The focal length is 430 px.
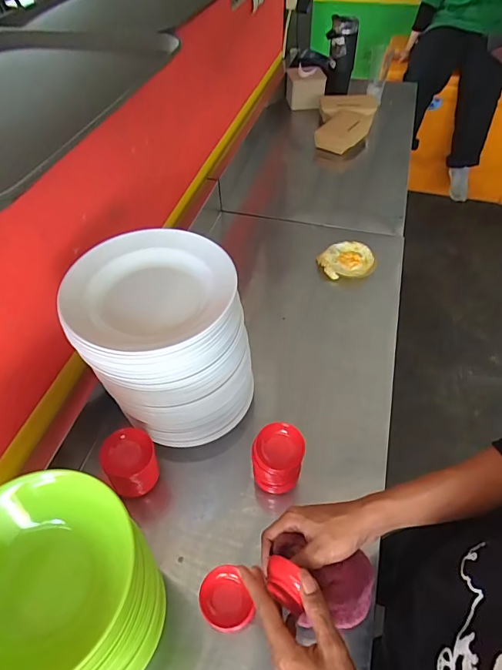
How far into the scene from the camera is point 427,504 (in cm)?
43.4

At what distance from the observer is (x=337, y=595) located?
1.504ft

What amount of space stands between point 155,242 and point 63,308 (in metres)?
0.166

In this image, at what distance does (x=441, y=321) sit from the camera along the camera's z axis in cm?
214.2

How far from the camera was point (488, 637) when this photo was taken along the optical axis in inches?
11.71

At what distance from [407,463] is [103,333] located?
137.0 centimetres

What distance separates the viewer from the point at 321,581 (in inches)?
18.07

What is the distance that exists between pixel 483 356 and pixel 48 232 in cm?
204.4

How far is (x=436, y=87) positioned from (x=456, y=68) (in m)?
0.162

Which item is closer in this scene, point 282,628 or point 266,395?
point 282,628

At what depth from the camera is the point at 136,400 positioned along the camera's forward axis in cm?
57.2

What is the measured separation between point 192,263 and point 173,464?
13.99 inches

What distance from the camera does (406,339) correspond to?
2.054 meters

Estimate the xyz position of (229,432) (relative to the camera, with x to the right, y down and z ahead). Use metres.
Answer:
(-0.037, 0.165, 0.723)

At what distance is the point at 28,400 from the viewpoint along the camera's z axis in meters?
0.608

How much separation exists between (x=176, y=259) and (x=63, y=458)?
442 mm

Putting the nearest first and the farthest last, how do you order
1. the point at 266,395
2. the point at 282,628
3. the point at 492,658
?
the point at 492,658, the point at 282,628, the point at 266,395

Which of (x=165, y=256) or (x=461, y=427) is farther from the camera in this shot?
(x=461, y=427)

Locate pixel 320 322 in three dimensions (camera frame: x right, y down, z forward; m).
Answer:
(0.161, -0.029, 0.986)

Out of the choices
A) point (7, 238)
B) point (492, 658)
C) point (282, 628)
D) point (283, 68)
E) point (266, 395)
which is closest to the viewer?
point (492, 658)

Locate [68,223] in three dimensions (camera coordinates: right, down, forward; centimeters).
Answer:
(-27.1, -16.6, 63.6)

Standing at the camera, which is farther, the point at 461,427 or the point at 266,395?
the point at 461,427

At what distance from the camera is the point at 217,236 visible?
3.891 feet
